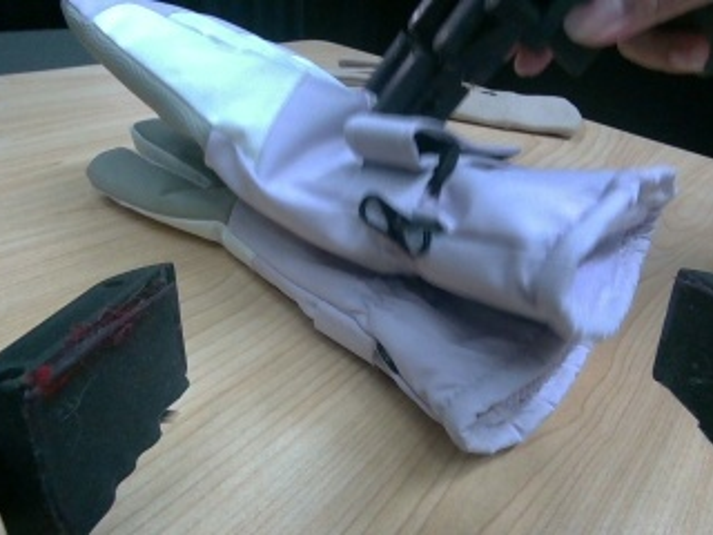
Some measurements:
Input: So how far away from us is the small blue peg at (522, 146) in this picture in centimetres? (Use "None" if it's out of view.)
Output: None
